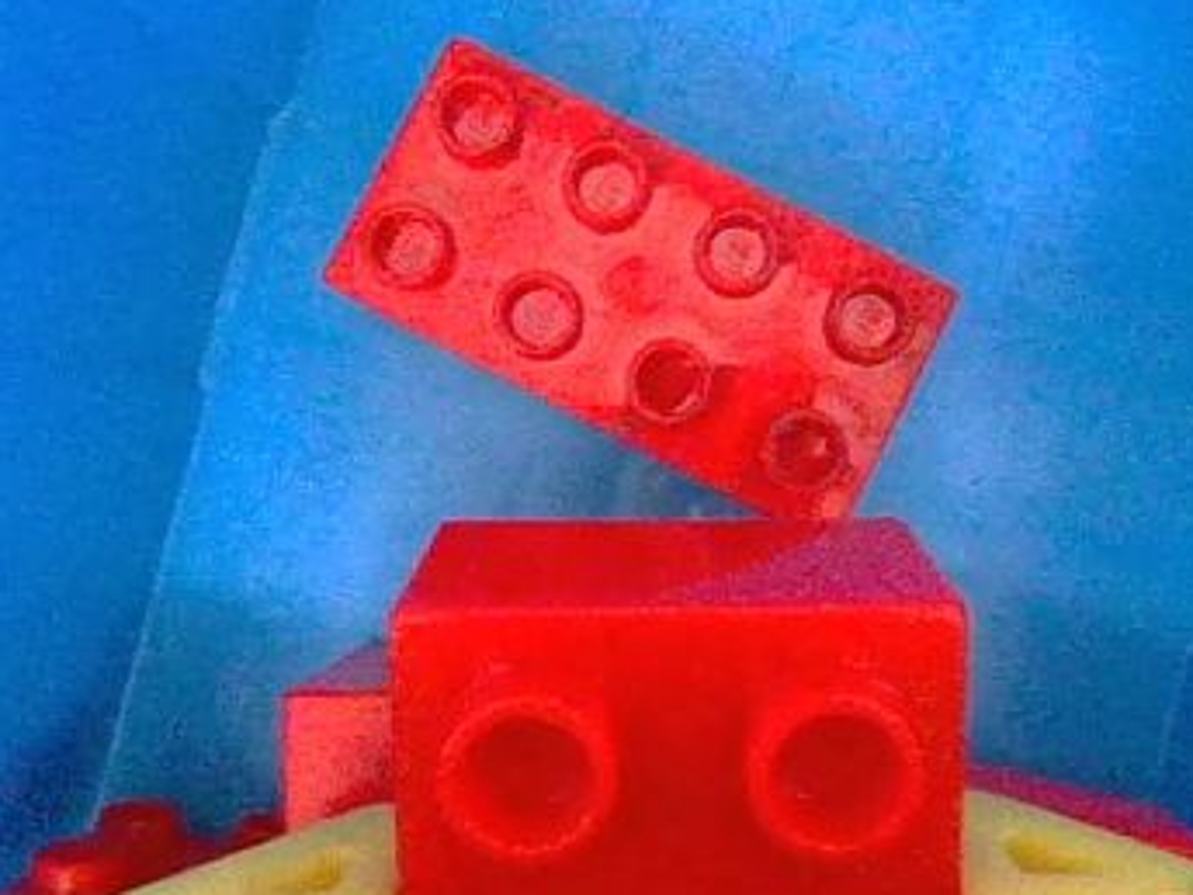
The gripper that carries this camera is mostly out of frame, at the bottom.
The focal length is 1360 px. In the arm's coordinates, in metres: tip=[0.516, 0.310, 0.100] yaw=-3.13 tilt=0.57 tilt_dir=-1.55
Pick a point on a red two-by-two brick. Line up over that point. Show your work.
Red two-by-two brick: at (677, 855)
Where the gripper would land: (678, 864)
Offset right in the picture ≈ 0.000 m
Offset up in the picture ≈ 0.005 m
Picture right, in the arm's axes = (cos(yaw), sin(yaw)) = (cos(-3.13), sin(-3.13)) = (-1.000, -0.012)
Picture up, in the arm's axes = (-sin(yaw), cos(yaw)) = (0.012, -1.000)
Move = offset right · picture right + offset up · picture up = 0.000 · (-1.000, -0.012) + 0.005 · (0.012, -1.000) = (0.000, -0.005) m
New position = tip + move = (0.516, 0.310) + (0.000, -0.005) = (0.516, 0.305) m
Distance to move = √(0.000² + (-0.005)²) = 0.005 m
Lined up before the move (within 0.02 m)? 0.005 < 0.02, so yes
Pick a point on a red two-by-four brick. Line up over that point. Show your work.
Red two-by-four brick: at (643, 324)
Where the gripper would land: (678, 864)
Offset right in the picture ≈ -0.002 m
Offset up in the picture ≈ 0.045 m
Picture right, in the arm's axes = (cos(yaw), sin(yaw)) = (cos(-3.13), sin(-3.13)) = (-1.000, -0.012)
Picture up, in the arm's axes = (-sin(yaw), cos(yaw)) = (0.012, -1.000)
Move = offset right · picture right + offset up · picture up = -0.002 · (-1.000, -0.012) + 0.045 · (0.012, -1.000) = (0.003, -0.045) m
New position = tip + move = (0.516, 0.310) + (0.003, -0.045) = (0.519, 0.265) m
Distance to move = √(0.003² + (-0.045)²) = 0.045 m
Lined up before the move (within 0.02 m)? 0.045 ≥ 0.02, so no
